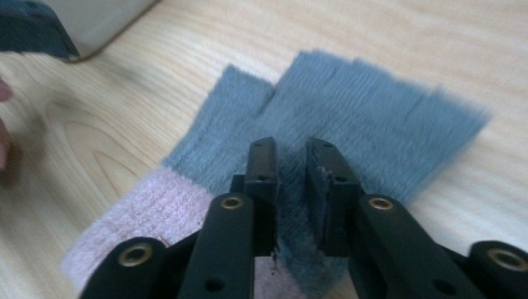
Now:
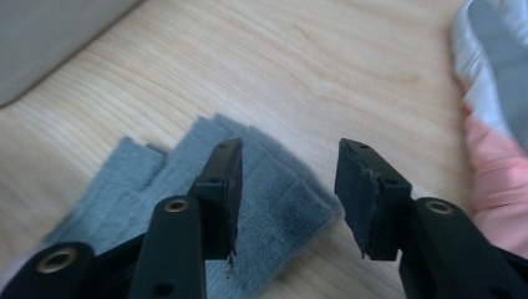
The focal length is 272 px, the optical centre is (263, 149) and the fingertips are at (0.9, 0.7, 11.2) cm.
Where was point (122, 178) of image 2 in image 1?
[233, 105]
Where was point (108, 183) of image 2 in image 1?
[217, 113]
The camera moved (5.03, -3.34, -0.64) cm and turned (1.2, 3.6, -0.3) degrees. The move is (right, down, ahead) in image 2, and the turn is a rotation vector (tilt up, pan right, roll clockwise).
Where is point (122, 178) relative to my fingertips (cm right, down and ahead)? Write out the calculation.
Match in image 1: (233, 105)
Lens distortion: small
Corrected for the turn = (233, 105) rotated by (-1.2, -3.6, 0.3) degrees = (216, 110)
Shift in x = 216 - 122 = 94 px
Pixels from centre = 216 - 263 = -47 px
Depth = (focal length * move right - pixels from centre * move ahead) / shift = (272 * 5.03 - (-47) * (-0.64)) / 94 = (1368.16 - 30.08) / 94 = 1338.08 / 94 = 14.2 cm
Right of the camera = (x - centre x) * depth / focal length = (122 - 263) * 14.2 / 272 = -7.4 cm
Down from the camera = (y - centre y) * depth / focal length = (178 - 149) * 14.2 / 272 = 1.5 cm
From the fingertips = (right, down, depth) - fingertips = (-7.4, 1.5, 14.2) - (0.9, 0.7, 11.2) = (-8.3, 0.8, 3.0) cm
If I closed now, would that point be between the fingertips? no
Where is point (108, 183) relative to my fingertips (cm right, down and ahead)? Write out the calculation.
Match in image 1: (217, 113)
Lens distortion: small
Corrected for the turn = (217, 113) rotated by (-1.2, -3.6, 0.3) degrees = (200, 118)
Shift in x = 200 - 108 = 92 px
Pixels from centre = 200 - 263 = -63 px
Depth = (focal length * move right - pixels from centre * move ahead) / shift = (272 * 5.03 - (-63) * (-0.64)) / 92 = (1368.16 - 40.32) / 92 = 1327.84 / 92 = 14.4 cm
Right of the camera = (x - centre x) * depth / focal length = (108 - 263) * 14.4 / 272 = -8.2 cm
Down from the camera = (y - centre y) * depth / focal length = (183 - 149) * 14.4 / 272 = 1.8 cm
From the fingertips = (right, down, depth) - fingertips = (-8.2, 1.8, 14.4) - (0.9, 0.7, 11.2) = (-9.1, 1.1, 3.2) cm
If I closed now, would that point be between the fingertips? no
